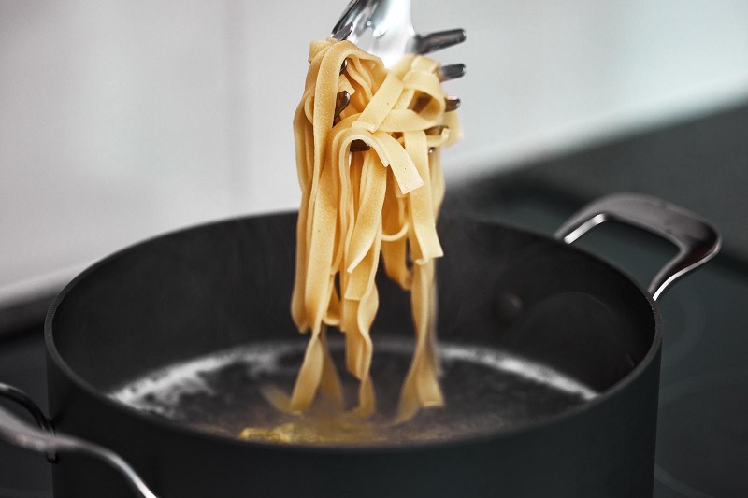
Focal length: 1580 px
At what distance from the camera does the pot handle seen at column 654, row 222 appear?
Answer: Approximately 69.9 centimetres.
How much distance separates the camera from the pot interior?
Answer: Approximately 74.8 centimetres.
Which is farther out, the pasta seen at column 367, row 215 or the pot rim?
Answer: The pasta.
